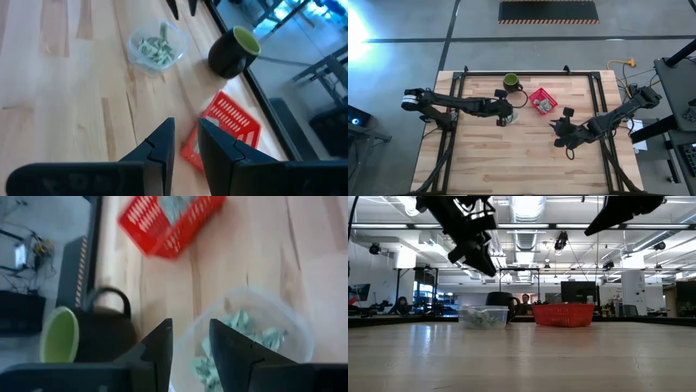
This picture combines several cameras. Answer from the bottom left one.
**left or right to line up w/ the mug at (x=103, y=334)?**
Left.

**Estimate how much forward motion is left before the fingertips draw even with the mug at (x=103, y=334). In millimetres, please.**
97 mm.

